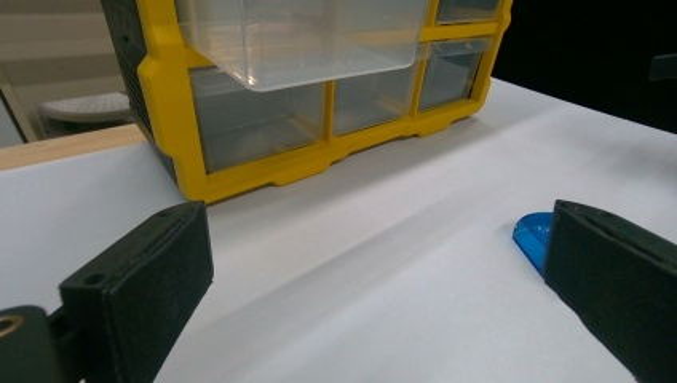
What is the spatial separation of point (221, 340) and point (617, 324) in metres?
0.171

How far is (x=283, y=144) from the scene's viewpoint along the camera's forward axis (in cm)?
29.9

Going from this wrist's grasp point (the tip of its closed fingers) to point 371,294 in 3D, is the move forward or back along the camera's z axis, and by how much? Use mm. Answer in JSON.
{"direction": "forward", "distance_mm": 101}

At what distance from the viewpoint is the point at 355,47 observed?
0.187 meters

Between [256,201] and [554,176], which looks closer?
[256,201]

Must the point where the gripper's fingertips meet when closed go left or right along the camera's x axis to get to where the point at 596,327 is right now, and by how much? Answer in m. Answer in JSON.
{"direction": "right", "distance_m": 0.045}

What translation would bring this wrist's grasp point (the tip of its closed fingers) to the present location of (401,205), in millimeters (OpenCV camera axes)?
(44, 5, 182)

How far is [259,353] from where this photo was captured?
0.177 meters

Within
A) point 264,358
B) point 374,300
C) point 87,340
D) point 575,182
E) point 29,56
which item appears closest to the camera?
point 87,340

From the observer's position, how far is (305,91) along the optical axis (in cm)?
28.5

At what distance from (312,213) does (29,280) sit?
0.595 feet

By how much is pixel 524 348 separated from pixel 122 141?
0.404 meters

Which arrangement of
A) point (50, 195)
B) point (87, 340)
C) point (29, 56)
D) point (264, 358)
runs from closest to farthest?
1. point (87, 340)
2. point (264, 358)
3. point (50, 195)
4. point (29, 56)

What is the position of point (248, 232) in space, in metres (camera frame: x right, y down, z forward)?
(-0.065, 0.030, 0.252)

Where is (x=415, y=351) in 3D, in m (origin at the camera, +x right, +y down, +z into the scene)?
(0.042, 0.086, 0.184)

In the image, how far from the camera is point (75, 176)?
298 mm

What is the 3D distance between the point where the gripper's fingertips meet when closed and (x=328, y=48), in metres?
0.105

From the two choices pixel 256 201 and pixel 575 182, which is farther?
pixel 575 182

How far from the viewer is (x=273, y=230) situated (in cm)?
25.5

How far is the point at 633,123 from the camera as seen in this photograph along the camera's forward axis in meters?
0.504

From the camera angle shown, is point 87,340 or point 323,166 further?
point 323,166

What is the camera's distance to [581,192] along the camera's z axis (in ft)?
1.092

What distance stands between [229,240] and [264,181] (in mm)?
62

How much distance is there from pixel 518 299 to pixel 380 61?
0.171m

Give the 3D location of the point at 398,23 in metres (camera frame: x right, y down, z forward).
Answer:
(0.036, -0.097, 0.199)

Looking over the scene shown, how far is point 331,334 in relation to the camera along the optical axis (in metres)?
0.189
